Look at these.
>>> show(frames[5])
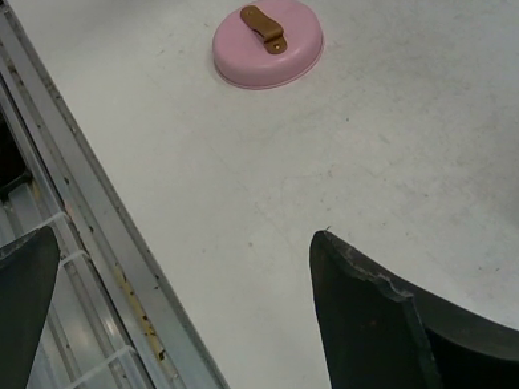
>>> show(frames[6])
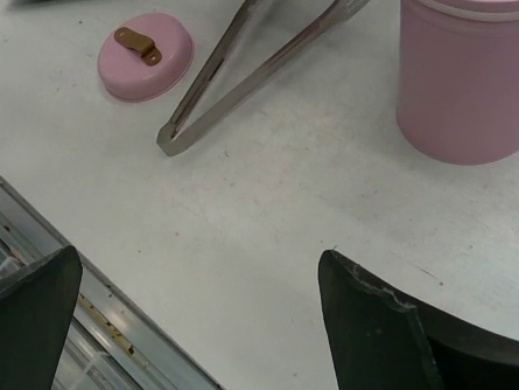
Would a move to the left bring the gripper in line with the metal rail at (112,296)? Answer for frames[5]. yes
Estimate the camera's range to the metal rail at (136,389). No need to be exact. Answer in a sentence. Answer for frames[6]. The metal rail at (136,389) is at a depth of 364 mm.
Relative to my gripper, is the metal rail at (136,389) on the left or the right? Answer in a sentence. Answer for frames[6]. With respect to the fingers, the metal rail at (136,389) is located on the left.
